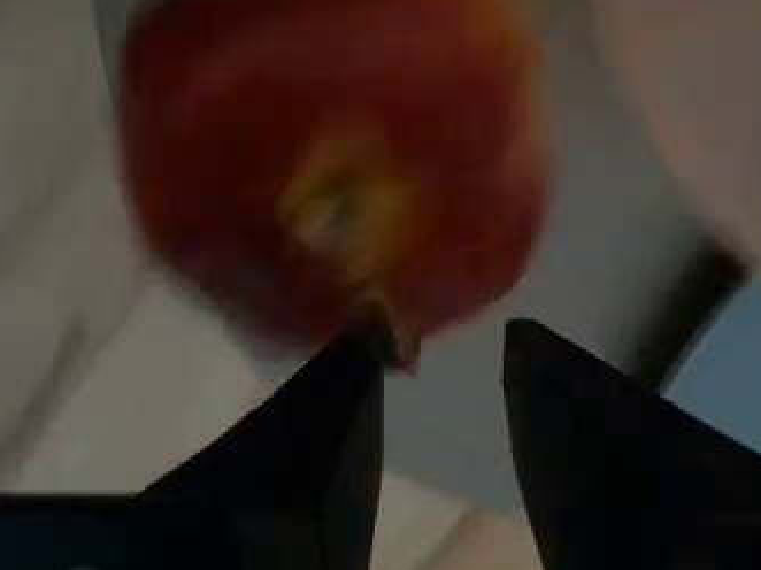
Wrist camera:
**Question:** Along the line the hand is pointing, how far ahead of the fingertips does the red apple at x=327, y=155 lie?
**Answer:** Approx. 0.010 metres.

**Question:** What translation, sideways and vertical only, points the jaws at the red apple at x=327, y=155?
**Answer:** Left by 0.019 metres and up by 0.028 metres.

